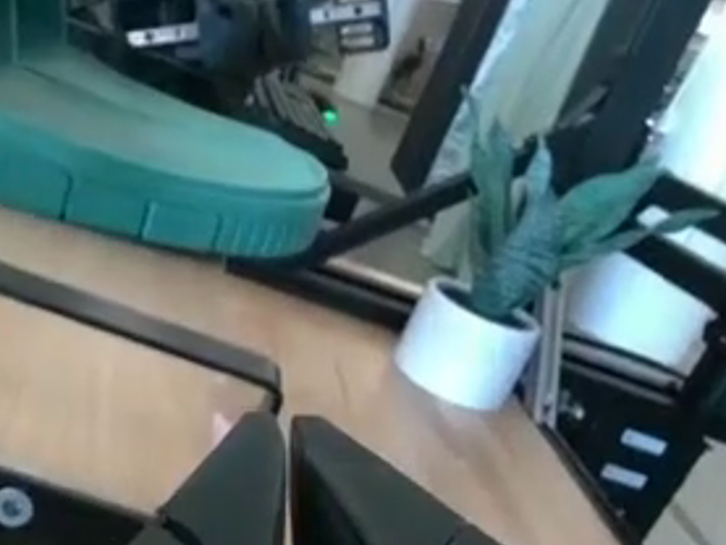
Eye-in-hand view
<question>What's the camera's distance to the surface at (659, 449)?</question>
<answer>about 0.896 metres</answer>
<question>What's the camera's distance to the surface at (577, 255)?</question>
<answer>about 0.713 metres</answer>
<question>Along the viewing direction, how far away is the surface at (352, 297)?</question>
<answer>about 0.773 metres</answer>
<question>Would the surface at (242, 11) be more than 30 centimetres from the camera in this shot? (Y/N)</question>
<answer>Y</answer>
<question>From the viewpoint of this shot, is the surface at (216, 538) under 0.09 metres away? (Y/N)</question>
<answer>Y</answer>
